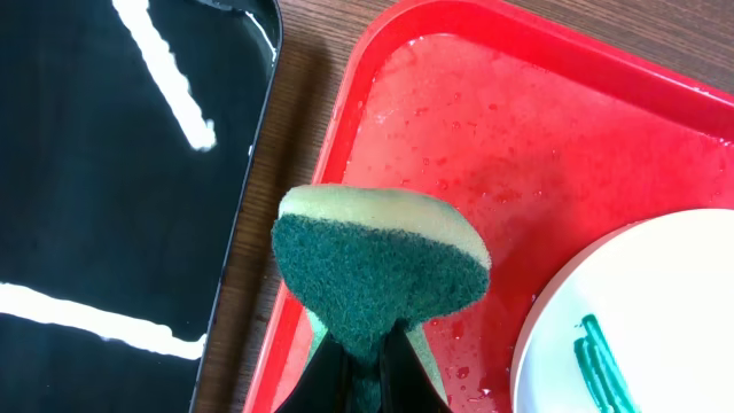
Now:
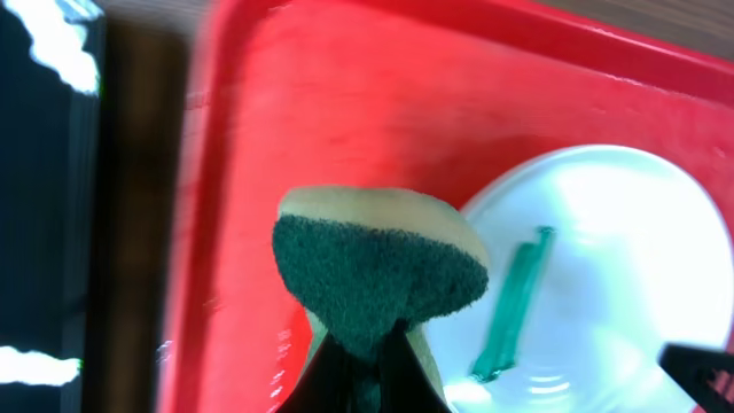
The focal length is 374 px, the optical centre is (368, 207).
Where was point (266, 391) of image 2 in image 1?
hidden
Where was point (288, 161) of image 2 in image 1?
[394, 175]
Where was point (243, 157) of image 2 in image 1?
[357, 166]
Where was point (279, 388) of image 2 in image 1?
hidden
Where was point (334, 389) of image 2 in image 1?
on the gripper
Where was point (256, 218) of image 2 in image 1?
hidden
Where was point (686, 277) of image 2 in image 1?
out of view
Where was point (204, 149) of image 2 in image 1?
[330, 156]
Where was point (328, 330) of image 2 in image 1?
on the gripper
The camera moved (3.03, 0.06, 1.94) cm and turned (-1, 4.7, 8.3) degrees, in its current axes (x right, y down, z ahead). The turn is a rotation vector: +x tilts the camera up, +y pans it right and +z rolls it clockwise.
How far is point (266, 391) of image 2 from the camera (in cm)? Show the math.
Match in image 1: hidden, so can't triangulate
Depth by eye ≈ 18.0 cm
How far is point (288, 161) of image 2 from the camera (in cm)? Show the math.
Match in image 1: (394, 175)
Lens distortion: small
With the camera's turn undone = (394, 175) rotated by (1, -4.7, -8.3) degrees = (358, 167)
Disparity in x = 358 - 288 = 70 px
Pixels from centre = 358 - 368 = -10 px
Depth = (focal length × move right - pixels from centre × move ahead) / disparity = (374 × 3.03 - (-10) × 1.94) / 70 = (1133.22 - (-19.4)) / 70 = 1152.62 / 70 = 16.5 cm
